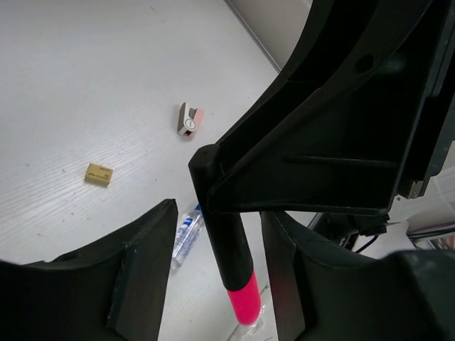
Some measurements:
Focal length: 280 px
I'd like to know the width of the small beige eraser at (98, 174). 3.1 centimeters
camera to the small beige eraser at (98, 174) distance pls 38.9 centimeters
